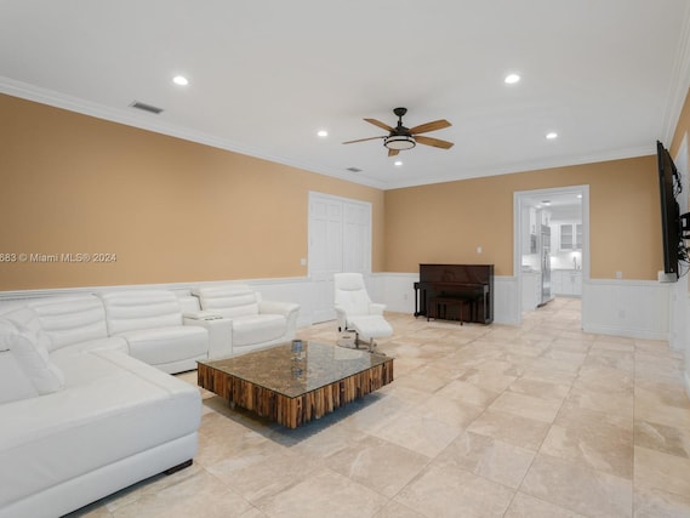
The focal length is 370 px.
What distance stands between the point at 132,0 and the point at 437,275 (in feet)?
19.7

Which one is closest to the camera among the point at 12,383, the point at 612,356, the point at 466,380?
the point at 12,383

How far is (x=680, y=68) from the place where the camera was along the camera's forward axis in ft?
10.4

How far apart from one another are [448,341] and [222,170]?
4057mm

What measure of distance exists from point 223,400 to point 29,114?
11.3 feet

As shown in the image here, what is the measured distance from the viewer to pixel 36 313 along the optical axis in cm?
340

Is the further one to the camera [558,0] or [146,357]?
[146,357]

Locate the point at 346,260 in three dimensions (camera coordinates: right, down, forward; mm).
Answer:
(30, 25, 7496)

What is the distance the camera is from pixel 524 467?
2.20m

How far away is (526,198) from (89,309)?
6757mm

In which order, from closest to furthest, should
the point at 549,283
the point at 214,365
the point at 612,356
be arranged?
the point at 214,365, the point at 612,356, the point at 549,283

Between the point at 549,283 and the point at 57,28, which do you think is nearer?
the point at 57,28

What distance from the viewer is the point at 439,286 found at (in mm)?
6928

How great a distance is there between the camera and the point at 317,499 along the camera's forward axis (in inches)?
75.5

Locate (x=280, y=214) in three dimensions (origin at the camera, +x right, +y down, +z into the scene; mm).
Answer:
(-1053, -737, 6181)

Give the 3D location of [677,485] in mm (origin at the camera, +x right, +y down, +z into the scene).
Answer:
(1824, 1244, 2035)

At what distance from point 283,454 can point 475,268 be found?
532 centimetres

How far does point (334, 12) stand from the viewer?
8.54 feet

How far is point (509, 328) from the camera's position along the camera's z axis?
6396 mm

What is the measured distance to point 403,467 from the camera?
220 cm

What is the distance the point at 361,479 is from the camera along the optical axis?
82.1 inches

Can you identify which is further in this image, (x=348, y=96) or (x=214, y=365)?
(x=348, y=96)

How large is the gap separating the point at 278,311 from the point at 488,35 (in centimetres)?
379
